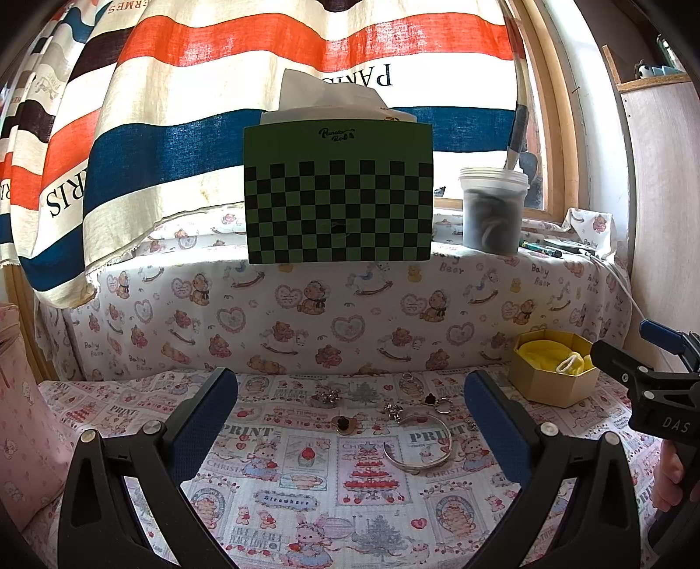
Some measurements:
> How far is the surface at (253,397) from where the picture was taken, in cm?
The distance from the camera to the surface at (253,397) is 26.2 centimeters.
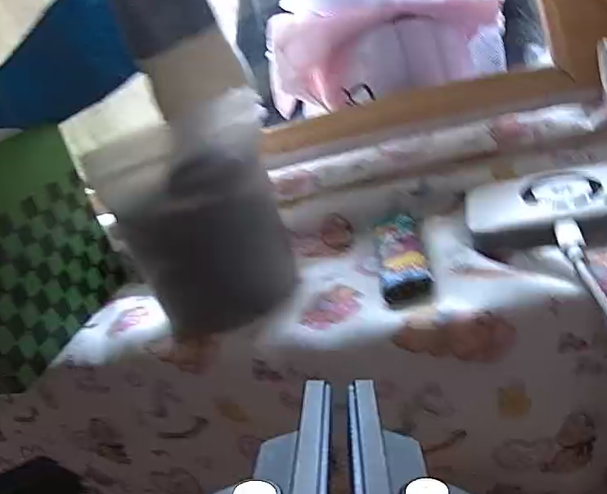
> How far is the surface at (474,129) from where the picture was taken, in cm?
The distance from the camera to the surface at (474,129) is 27.6 centimeters.
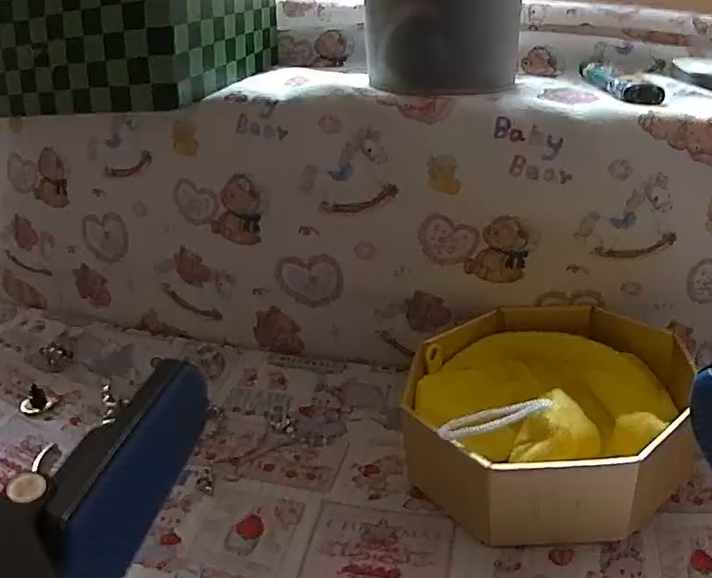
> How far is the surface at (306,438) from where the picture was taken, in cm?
The distance from the camera to the surface at (306,438) is 26.5 centimeters.
